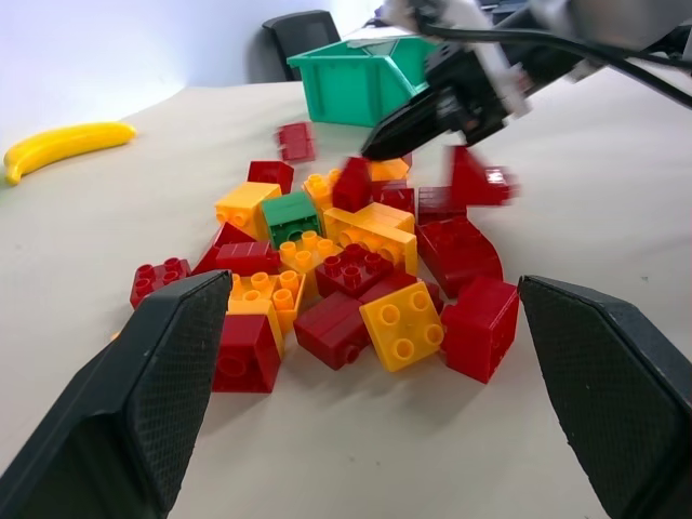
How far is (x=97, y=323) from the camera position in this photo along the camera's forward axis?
10.51 inches

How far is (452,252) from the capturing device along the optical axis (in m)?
0.241

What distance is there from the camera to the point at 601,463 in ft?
0.232

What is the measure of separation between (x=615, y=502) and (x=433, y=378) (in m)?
0.132

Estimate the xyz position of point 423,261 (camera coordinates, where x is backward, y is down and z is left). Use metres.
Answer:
(-0.264, 0.000, -0.048)

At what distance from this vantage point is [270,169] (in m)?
0.358

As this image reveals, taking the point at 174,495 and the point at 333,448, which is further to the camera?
the point at 333,448

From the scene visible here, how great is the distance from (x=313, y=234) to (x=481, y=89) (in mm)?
134

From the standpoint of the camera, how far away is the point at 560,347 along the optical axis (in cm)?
8.4

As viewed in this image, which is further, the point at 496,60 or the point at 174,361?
the point at 496,60

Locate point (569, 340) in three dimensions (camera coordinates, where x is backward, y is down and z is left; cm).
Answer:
(-8.1, 1.5, -4.3)

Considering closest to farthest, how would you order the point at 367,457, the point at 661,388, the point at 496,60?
the point at 661,388, the point at 367,457, the point at 496,60

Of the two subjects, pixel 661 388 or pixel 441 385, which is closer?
pixel 661 388

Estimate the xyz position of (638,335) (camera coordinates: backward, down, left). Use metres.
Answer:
(-0.067, 0.012, -0.047)

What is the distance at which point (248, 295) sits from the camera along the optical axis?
227 mm

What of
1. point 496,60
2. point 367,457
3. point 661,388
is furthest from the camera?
point 496,60

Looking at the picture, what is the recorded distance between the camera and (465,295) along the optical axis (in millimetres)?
194

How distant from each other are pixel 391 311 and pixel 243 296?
82mm

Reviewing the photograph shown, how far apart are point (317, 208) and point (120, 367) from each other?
236mm

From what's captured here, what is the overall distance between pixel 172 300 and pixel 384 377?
0.477 feet

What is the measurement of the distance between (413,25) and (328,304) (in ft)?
0.510

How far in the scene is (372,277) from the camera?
0.747 ft

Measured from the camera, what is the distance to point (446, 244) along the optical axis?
0.244m
